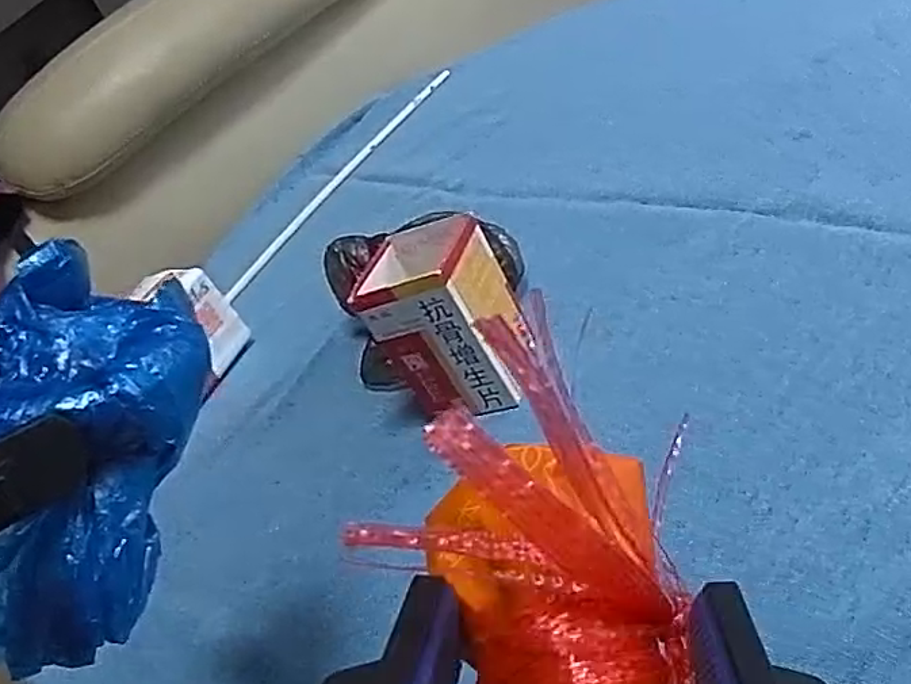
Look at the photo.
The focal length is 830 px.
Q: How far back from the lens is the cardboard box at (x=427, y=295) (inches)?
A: 13.8
